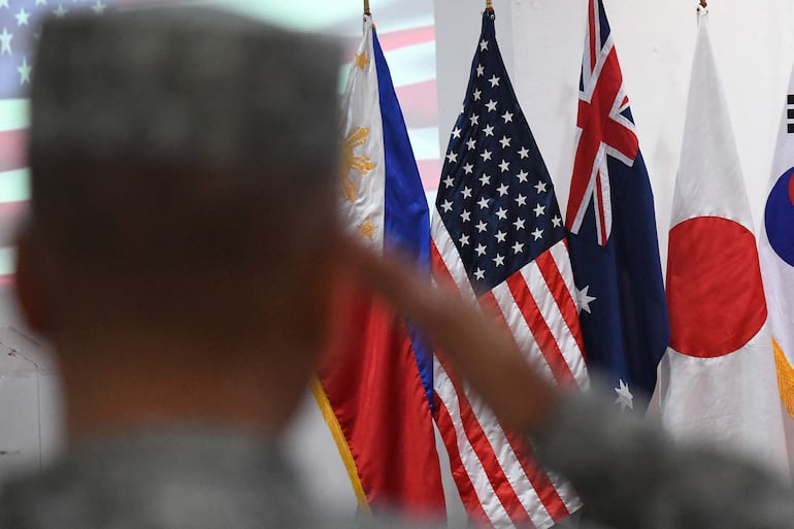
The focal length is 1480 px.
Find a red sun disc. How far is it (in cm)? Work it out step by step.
Position in the image: (713, 287)
Edges: (712, 217), (715, 356)
Span in pixels = √((715 − 712)² + (356 − 217)²) = 139 px
Real span ≈ 36.7 cm
Distance = focal length × real span / span in pixels = 1480 × 36.7 / 139 = 390.8 cm
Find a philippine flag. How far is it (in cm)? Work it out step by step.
Position in the image: (367, 329)
Edges: (367, 15), (388, 506)
Span in pixels = √((388 − 367)² + (506 − 15)²) = 491 px
Real span ≈ 125.8 cm
Distance = focal length × real span / span in pixels = 1480 × 125.8 / 491 = 379.2 cm
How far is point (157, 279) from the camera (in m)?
1.633
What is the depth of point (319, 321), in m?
1.659
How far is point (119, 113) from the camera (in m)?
1.631
